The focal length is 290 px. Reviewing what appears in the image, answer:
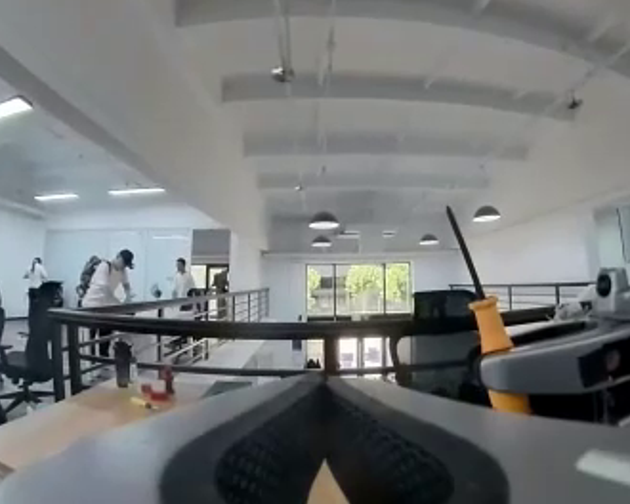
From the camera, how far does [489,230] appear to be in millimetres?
6096

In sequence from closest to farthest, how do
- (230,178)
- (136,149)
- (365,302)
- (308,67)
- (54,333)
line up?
(54,333) → (136,149) → (308,67) → (230,178) → (365,302)

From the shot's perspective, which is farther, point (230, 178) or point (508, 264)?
point (508, 264)

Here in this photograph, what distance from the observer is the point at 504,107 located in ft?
11.206

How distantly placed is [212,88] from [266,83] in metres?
0.726

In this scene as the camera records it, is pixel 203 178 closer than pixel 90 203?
Yes

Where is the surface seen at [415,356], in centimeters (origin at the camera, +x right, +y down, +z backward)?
(40.1, 42.1, -109.7)

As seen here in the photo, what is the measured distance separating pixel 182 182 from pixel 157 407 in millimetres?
2496

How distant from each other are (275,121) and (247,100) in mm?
853

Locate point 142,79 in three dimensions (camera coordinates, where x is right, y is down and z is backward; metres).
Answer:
(-1.398, -1.380, -1.873)

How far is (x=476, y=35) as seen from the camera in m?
2.405

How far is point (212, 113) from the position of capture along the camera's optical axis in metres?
3.496

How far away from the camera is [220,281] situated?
5665mm

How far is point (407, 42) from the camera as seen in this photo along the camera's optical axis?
267.8 cm

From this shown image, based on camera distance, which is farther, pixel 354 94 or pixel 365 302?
pixel 365 302

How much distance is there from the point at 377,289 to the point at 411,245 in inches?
56.12

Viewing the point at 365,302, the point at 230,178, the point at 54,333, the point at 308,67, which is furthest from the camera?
the point at 365,302

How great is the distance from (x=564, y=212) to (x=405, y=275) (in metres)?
3.812

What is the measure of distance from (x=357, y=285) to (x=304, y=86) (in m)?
4.939

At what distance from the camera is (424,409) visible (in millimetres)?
75

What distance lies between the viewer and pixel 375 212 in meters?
7.005

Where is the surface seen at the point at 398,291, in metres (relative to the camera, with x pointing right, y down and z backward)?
(2.066, 0.988, -7.013)

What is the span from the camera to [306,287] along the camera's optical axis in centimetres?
733.6
